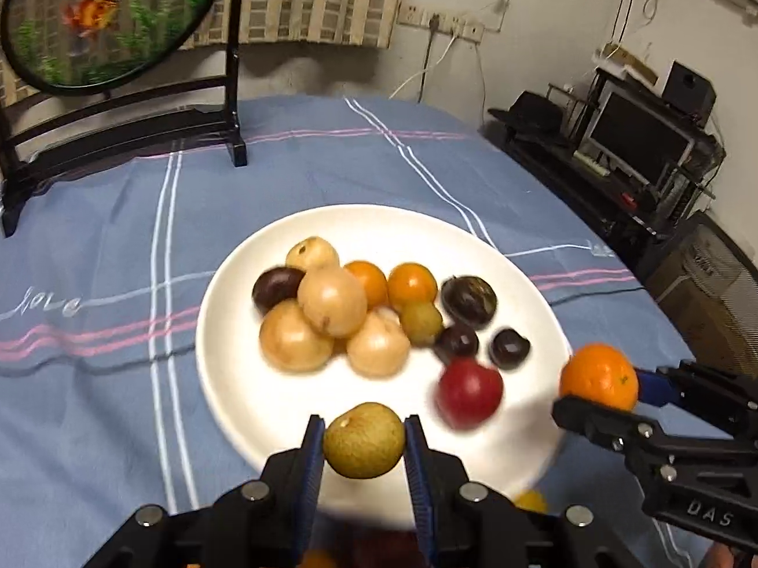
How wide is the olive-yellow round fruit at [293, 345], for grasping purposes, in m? 0.044 m wide.
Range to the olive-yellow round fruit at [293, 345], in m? Maybe 0.202 m.
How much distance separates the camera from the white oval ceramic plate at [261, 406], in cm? Looks like 19.7 cm.
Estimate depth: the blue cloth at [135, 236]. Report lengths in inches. The depth is 11.0 in.
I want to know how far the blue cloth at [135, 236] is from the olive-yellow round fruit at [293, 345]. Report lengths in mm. The distance is about 216 mm.
